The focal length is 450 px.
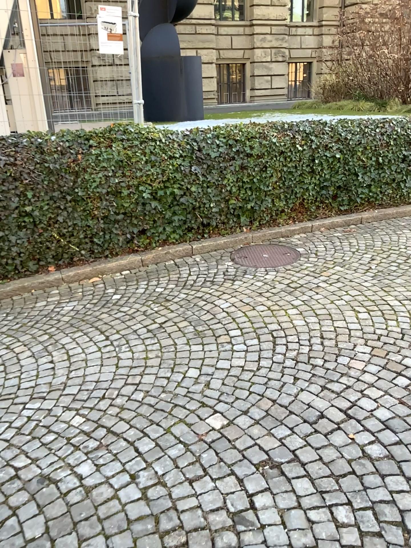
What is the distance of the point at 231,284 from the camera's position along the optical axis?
13.9 ft

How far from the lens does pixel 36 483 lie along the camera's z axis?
7.17ft

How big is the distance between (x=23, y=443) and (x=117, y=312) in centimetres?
157

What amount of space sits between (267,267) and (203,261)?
0.71 m

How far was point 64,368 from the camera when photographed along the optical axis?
124 inches

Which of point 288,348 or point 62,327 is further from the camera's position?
point 62,327

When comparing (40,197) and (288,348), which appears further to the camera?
(40,197)

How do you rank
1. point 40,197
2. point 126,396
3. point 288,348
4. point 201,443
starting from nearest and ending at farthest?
1. point 201,443
2. point 126,396
3. point 288,348
4. point 40,197

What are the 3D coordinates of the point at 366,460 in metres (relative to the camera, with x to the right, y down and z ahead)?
(0.77, 0.92, 2.18)

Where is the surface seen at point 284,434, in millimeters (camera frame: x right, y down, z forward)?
(419, 871, 2377)

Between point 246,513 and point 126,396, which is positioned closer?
point 246,513

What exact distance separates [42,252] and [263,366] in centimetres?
281

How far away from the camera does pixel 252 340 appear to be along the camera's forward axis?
10.8 feet

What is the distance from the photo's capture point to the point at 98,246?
4.91 meters

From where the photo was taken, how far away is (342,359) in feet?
9.75

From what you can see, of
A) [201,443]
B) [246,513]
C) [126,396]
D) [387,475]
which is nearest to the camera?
[246,513]

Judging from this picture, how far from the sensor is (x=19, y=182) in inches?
177

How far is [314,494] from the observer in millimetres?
2008

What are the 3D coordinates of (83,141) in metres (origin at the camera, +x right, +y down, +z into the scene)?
(-1.27, -1.33, 4.75)

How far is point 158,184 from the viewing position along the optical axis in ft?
16.3

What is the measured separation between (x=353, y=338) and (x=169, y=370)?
131 cm

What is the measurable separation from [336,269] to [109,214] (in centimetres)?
242

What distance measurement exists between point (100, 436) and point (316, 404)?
3.98 feet
